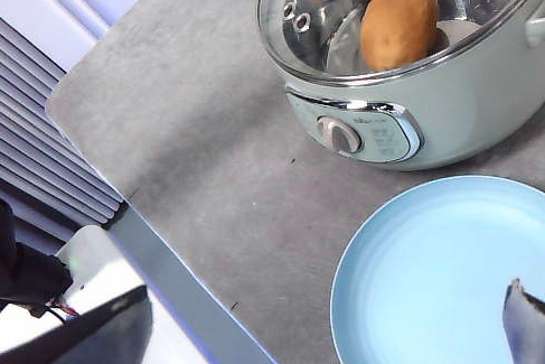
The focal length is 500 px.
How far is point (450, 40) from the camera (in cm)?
47.1
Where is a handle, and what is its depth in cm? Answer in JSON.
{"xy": [538, 28], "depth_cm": 33.5}
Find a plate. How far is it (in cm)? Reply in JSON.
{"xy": [424, 272], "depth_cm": 40.5}
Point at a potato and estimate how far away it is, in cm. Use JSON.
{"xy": [400, 34], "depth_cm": 41.2}
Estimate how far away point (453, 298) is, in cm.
38.6
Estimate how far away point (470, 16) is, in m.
0.48
